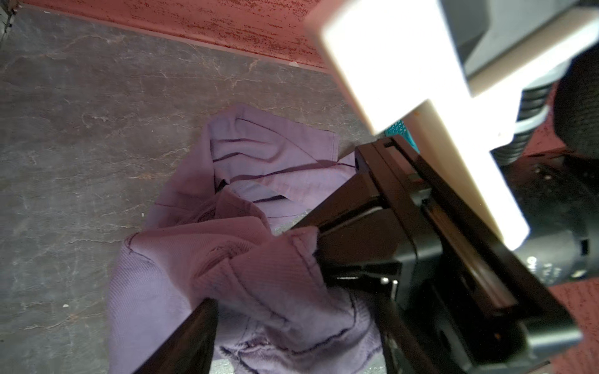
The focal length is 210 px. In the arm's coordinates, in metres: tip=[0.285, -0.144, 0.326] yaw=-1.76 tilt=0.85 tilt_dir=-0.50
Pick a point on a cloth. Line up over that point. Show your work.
Cloth: pixel (265, 283)
Going straight down, the gripper lands at: (240, 273)
Offset right in the picture ≈ -0.017 m (as if seen from straight overhead; perspective puts the point's pixel right of the landing spot)
Offset up in the picture ≈ 0.009 m (as if seen from straight overhead; perspective puts the point's pixel below the landing spot)
Picture right, in the arm's axes = (cos(yaw), sin(yaw)) = (cos(-1.76), sin(-1.76)) = (-0.188, -0.982)
Picture up, in the arm's axes = (-sin(yaw), cos(yaw)) = (0.982, -0.188)
Move = offset right × picture right + offset up × picture up = -0.017 × (-0.188, -0.982) + 0.009 × (0.982, -0.188) = (0.012, 0.015) m
Target = tip + move = (0.285, -0.144) + (0.012, 0.015) = (0.297, -0.129) m
Distance to move = √(0.012² + 0.015²) = 0.019 m
Lined up to begin with (within 0.02 m)? 0.019 < 0.02, so yes
